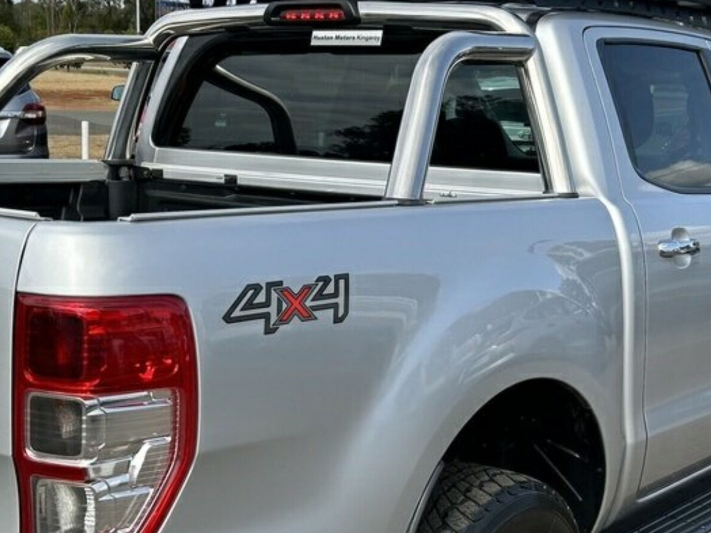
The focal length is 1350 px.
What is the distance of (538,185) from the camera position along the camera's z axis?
370cm

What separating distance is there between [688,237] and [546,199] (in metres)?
0.68

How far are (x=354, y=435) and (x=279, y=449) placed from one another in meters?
0.20

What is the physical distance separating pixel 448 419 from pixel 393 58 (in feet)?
4.82

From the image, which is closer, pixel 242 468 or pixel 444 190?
pixel 242 468

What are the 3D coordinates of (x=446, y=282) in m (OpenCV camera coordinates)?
(0.19, 0.03, 2.84)

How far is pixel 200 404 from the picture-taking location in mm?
2306

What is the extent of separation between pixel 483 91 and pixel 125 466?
191 centimetres

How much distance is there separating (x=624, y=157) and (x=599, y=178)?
166mm

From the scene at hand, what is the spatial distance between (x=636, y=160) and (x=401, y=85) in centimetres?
71

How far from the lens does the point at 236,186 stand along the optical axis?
4.21 m

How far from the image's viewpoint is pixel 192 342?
2.29m

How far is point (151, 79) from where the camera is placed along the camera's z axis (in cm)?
449

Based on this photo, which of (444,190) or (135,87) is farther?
(135,87)

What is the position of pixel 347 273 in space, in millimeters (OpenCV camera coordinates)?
(-15, 14, 2590)

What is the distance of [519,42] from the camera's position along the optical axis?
3.49 meters

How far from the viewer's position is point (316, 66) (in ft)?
13.4

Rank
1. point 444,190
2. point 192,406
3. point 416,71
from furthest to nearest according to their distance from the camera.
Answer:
1. point 444,190
2. point 416,71
3. point 192,406

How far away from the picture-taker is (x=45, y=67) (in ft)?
12.5

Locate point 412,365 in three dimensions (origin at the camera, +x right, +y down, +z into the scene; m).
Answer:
(0.12, 0.20, 2.73)

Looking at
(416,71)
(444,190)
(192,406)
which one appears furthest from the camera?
(444,190)

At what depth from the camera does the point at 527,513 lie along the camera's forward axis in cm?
302

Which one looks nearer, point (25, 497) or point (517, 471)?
point (25, 497)
